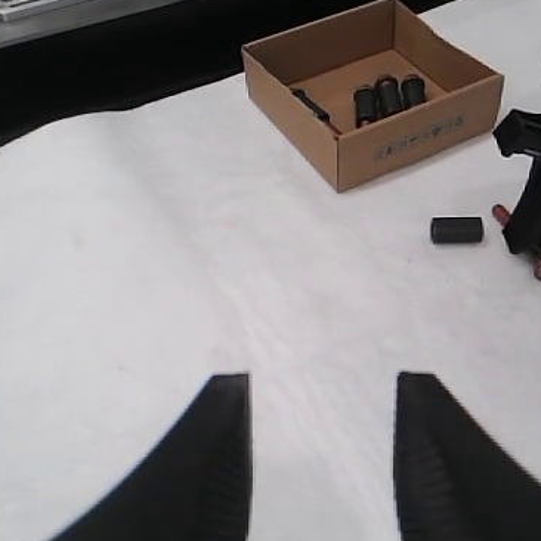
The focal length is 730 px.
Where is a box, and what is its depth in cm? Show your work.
Location: (337, 53)
Endpoints: (277, 125), (462, 51)
Span in pixels = √((462 - 277)² + (125 - 51)²) = 199 px
Real span ≈ 15.6 cm
Depth = focal length · real span / span in pixels = 730 · 15.6 / 199 = 57.2 cm
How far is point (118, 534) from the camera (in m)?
0.07
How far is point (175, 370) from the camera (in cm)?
42.4
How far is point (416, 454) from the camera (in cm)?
9.9
